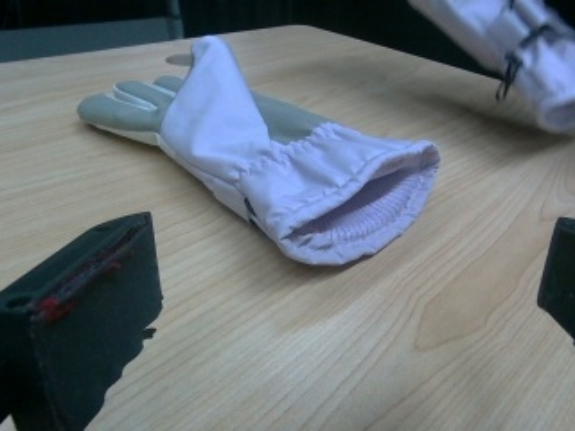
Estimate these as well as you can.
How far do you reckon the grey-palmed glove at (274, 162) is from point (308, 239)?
My estimate is 4.9 centimeters.
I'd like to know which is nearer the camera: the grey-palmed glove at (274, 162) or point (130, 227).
It looks like point (130, 227) is nearer.
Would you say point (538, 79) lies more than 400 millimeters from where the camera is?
Nope.
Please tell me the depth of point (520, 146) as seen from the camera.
Point (520, 146) sits about 29.4 centimeters away.
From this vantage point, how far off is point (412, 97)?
About 37.1 centimeters from the camera.
